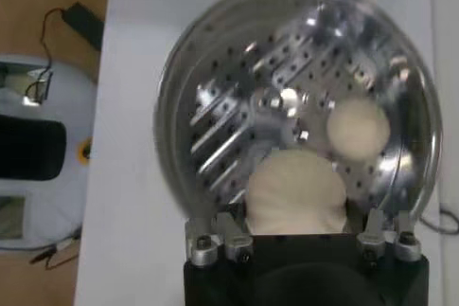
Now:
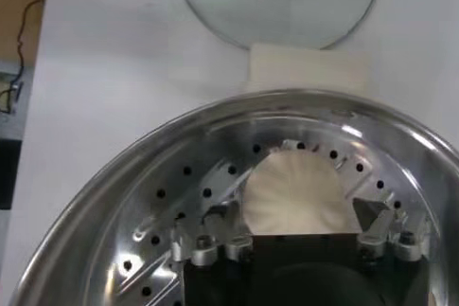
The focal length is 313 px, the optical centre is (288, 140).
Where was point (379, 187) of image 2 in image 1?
[351, 61]
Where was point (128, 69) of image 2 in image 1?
[170, 20]
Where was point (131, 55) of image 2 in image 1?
[171, 10]
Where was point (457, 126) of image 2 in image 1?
hidden
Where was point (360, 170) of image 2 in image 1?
[337, 50]
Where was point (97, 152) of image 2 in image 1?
[152, 77]
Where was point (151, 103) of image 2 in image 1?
hidden
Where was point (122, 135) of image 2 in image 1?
hidden
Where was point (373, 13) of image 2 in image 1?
out of view
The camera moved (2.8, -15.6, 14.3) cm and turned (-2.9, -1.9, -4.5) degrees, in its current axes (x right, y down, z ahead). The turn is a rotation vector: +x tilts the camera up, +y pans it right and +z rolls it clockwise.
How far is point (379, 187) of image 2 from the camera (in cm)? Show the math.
In image 1: (351, 61)
Lens distortion: small
Without the rotation = (351, 61) rotated by (2.9, 1.9, 4.5) degrees = (370, 49)
Shift in y = 49 − 187 = -138 px
Pixels from centre = 49 − 140 = -91 px
Depth = (focal length × move down − pixels from centre × move ahead) ÷ shift = (313 × (-15.6) − (-91) × 14.3) ÷ (-138) = (-4882.8 − (-1301.3)) ÷ (-138) = -3581.5 ÷ (-138) = 26.0 cm
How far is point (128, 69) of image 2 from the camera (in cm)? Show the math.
In image 1: (170, 20)
Lens distortion: small
Without the rotation = (170, 20) rotated by (2.9, 1.9, 4.5) degrees = (190, -6)
Shift in y = -6 − 69 = -75 px
Pixels from centre = -6 − 140 = -146 px
Depth = (focal length × move down − pixels from centre × move ahead) ÷ shift = (313 × (-15.6) − (-146) × 14.3) ÷ (-75) = (-4882.8 − (-2087.8)) ÷ (-75) = -2795 ÷ (-75) = 37.3 cm
